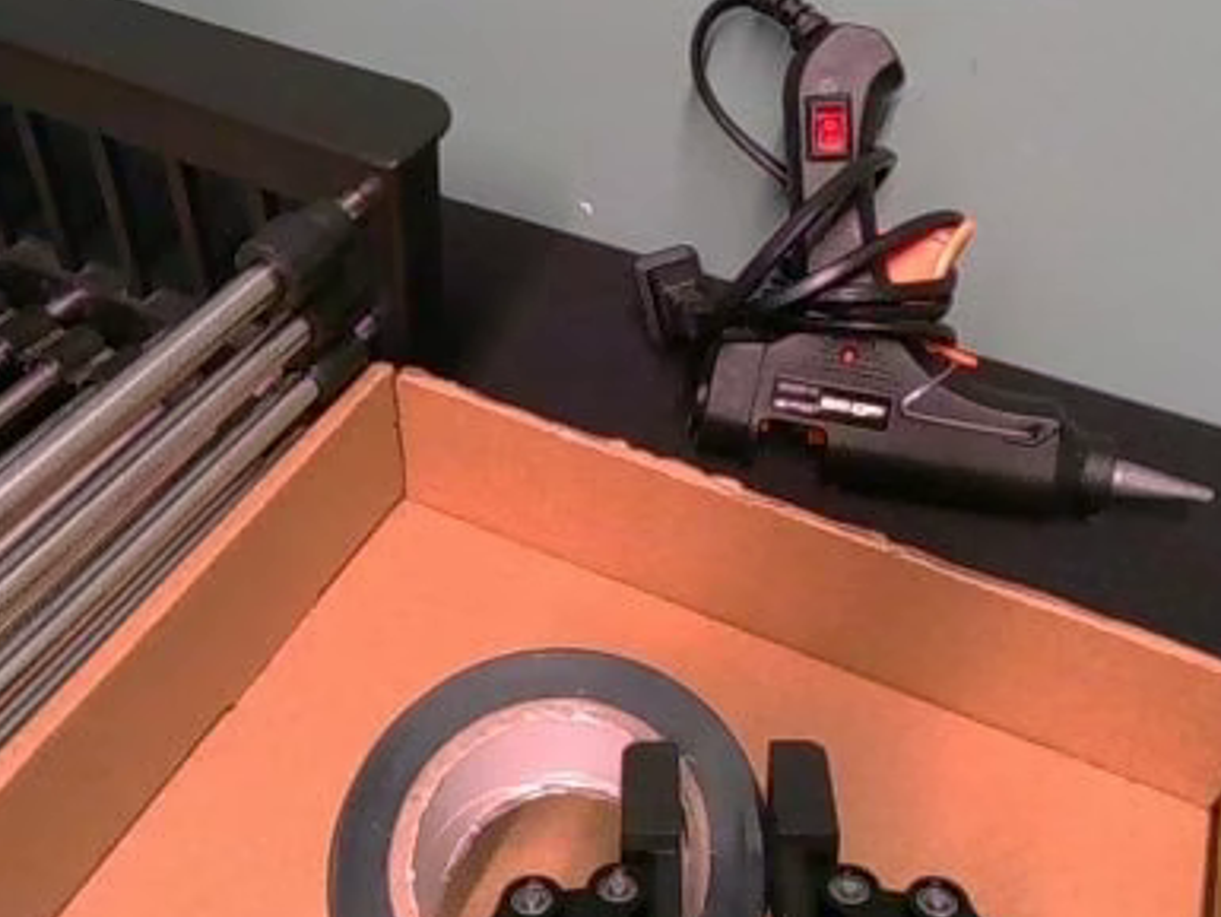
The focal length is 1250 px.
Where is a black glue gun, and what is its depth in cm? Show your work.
Location: (880, 429)
Opposite edges: (696, 442), (969, 246)
Size in pixels = sqrt((969 - 696)^2 + (442 - 246)^2) = 336 px
True size: about 8.2 cm
Distance from the camera = focal length * true size / size in pixels = 1250 * 8.2 / 336 = 30.5 cm
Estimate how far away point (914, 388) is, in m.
0.30
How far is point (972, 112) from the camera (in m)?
0.31
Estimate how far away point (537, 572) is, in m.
0.28
